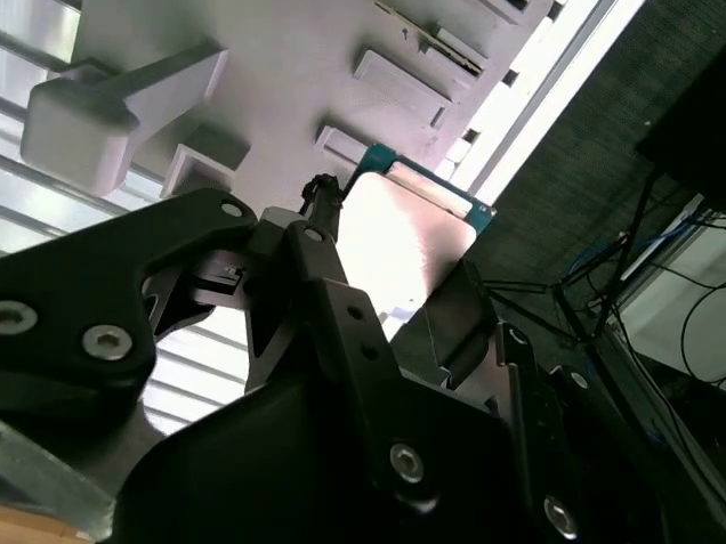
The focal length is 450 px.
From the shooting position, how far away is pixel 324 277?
99 mm

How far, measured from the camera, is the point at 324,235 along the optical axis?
115 mm

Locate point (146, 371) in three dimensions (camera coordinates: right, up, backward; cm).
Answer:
(-3.1, -1.4, -6.5)

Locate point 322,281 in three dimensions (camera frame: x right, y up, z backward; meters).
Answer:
(-0.008, -0.002, -0.094)

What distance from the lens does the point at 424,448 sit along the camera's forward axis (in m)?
0.068

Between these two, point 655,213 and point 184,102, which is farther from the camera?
point 655,213

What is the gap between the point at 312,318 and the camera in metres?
0.089

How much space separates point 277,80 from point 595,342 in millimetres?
991

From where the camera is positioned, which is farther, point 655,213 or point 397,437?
point 655,213

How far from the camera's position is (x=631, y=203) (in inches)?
47.70

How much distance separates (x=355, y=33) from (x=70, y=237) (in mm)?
216

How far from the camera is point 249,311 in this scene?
0.112 m

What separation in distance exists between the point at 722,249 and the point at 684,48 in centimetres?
49.9

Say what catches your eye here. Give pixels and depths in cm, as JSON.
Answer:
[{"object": "grey tray", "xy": [284, 78], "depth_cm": 26.1}, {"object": "cpu", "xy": [400, 252], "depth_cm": 15.0}]

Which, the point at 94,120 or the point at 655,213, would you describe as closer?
the point at 94,120

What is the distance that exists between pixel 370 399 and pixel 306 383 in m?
0.014

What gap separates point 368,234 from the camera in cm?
14.6

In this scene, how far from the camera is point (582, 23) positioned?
0.819ft
